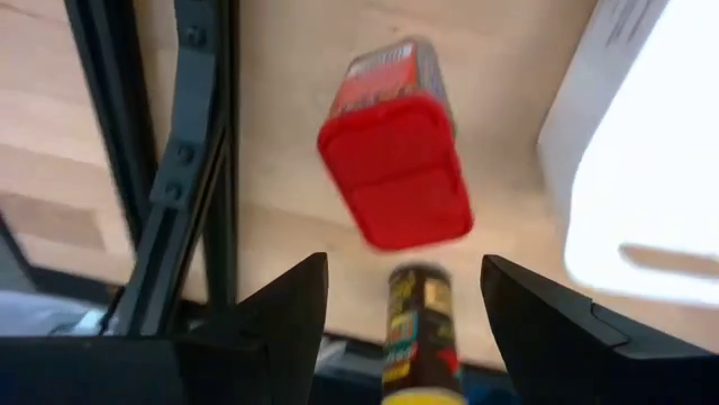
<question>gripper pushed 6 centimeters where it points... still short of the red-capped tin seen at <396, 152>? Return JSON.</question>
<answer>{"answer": false}</answer>
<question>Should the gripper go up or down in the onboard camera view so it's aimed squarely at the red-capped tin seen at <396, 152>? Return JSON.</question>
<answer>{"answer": "up"}</answer>
